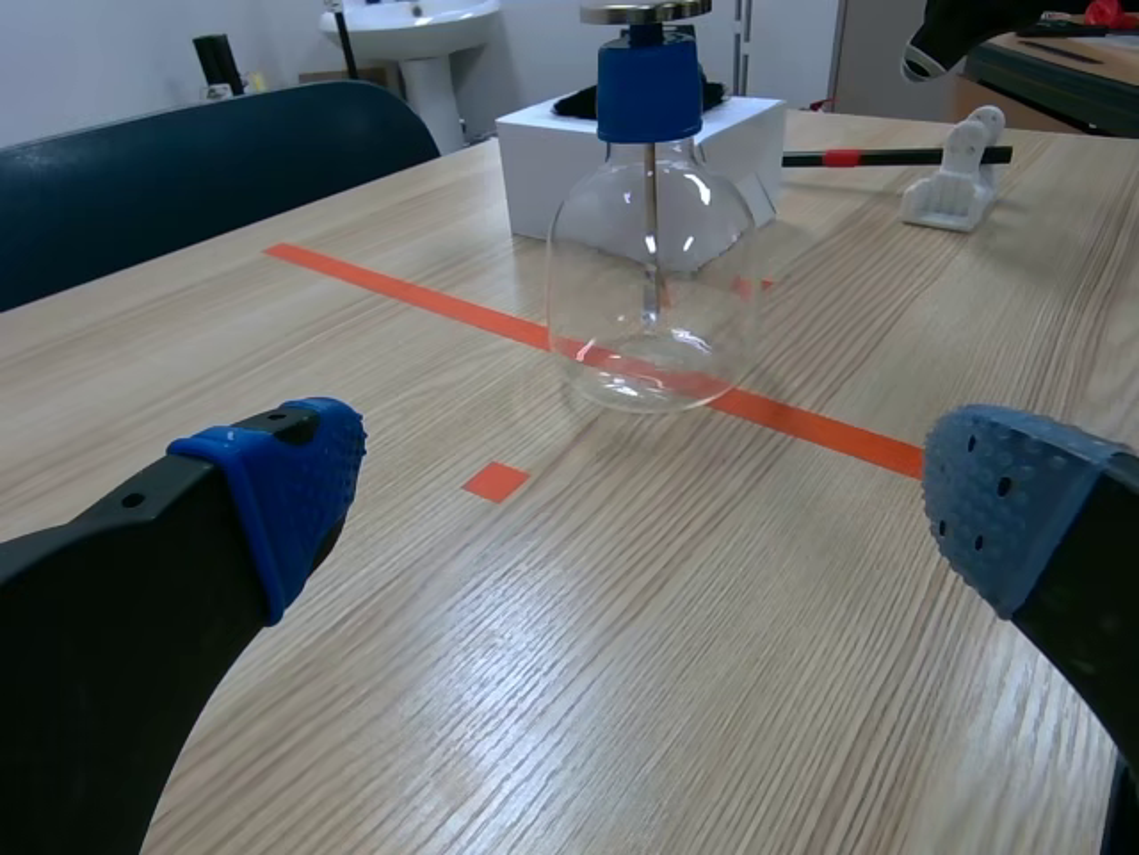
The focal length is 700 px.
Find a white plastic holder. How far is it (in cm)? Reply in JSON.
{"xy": [951, 200], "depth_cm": 46.1}
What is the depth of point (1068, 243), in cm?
43.1
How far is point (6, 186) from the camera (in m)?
0.489
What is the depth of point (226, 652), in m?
0.085
